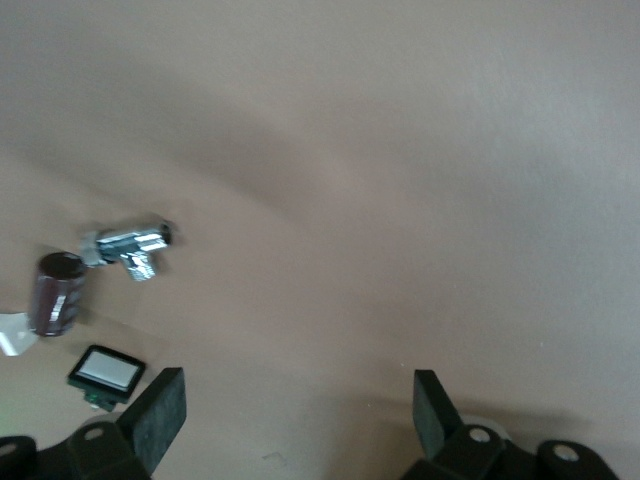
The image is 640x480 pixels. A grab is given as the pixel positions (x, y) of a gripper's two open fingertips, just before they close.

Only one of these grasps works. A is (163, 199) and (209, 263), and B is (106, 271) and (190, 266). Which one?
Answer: B

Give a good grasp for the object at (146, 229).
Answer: [[122, 211], [149, 283]]

